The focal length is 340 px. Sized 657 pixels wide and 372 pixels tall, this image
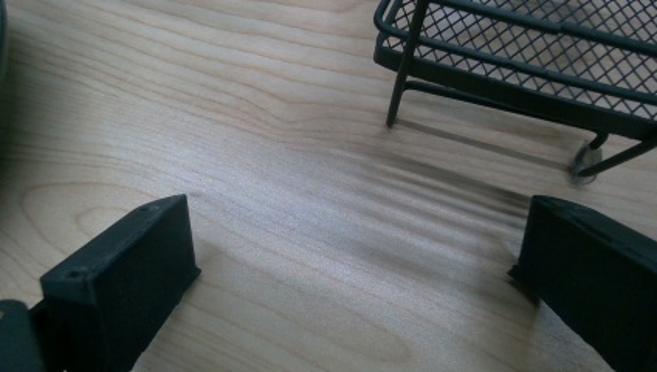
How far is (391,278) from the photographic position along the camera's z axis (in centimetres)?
9.4

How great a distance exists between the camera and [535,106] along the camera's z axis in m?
0.087

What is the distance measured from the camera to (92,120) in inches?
4.72

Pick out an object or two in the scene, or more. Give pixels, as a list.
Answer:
- black wire basket [527, 62]

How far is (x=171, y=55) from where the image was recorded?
13.4 centimetres

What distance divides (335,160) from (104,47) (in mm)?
108

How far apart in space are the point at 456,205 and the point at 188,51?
0.386ft

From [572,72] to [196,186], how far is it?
0.473ft

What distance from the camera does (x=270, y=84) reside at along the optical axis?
12.7 cm

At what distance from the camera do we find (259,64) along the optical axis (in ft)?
0.432

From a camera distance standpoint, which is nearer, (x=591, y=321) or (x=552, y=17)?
(x=591, y=321)

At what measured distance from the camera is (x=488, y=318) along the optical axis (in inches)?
3.52

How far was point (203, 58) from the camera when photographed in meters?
0.133

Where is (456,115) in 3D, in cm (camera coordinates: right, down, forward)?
(4.6, -2.5, 12.0)

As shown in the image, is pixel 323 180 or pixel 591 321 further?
pixel 323 180

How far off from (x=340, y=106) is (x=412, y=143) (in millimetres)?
29

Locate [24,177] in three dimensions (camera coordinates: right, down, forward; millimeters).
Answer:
(-99, -3, 109)

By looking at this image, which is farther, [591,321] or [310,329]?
[310,329]
